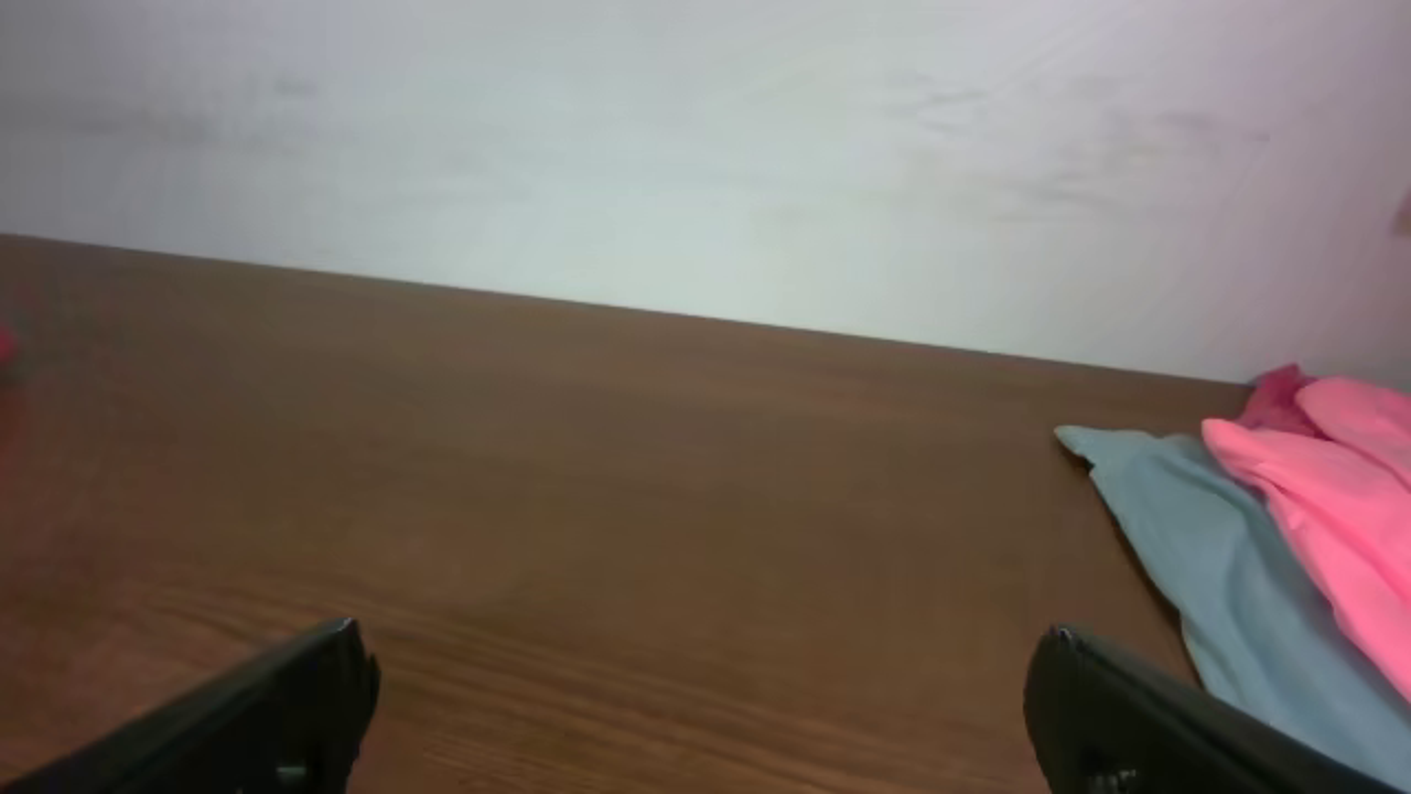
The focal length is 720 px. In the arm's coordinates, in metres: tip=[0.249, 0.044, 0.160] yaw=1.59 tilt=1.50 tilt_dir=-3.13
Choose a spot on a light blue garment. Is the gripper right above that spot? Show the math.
Light blue garment: at (1282, 664)
Spot straight below the gripper: below the image
Error right in the image ≈ 0.253 m
Error up in the image ≈ 0.145 m
Image right, in the arm's axes = (cos(yaw), sin(yaw)) = (cos(1.59), sin(1.59)) = (-0.019, 1.000)
Image up, in the arm's axes = (-sin(yaw), cos(yaw)) = (-1.000, -0.019)
Move = error right × image right + error up × image up = 0.253 × (-0.019, 1.000) + 0.145 × (-1.000, -0.019) = (-0.150, 0.250) m
Target = tip + move = (0.249, 0.044) + (-0.150, 0.250) = (0.099, 0.294) m
Length of the move = √((-0.150)² + 0.250²) = 0.292 m
Lined up (within 0.02 m)? 0.292 ≥ 0.02, so no
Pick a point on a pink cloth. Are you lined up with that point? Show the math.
Pink cloth: at (1334, 481)
Spot straight below the gripper: below the image
Error right in the image ≈ 0.344 m
Error up in the image ≈ 0.245 m
Image right, in the arm's axes = (cos(yaw), sin(yaw)) = (cos(1.59), sin(1.59)) = (-0.019, 1.000)
Image up, in the arm's axes = (-sin(yaw), cos(yaw)) = (-1.000, -0.019)
Move = error right × image right + error up × image up = 0.344 × (-0.019, 1.000) + 0.245 × (-1.000, -0.019) = (-0.252, 0.339) m
Target = tip + move = (0.249, 0.044) + (-0.252, 0.339) = (-0.003, 0.383) m
Length of the move = √((-0.252)² + 0.339²) = 0.422 m
Lined up (within 0.02 m)? 0.422 ≥ 0.02, so no
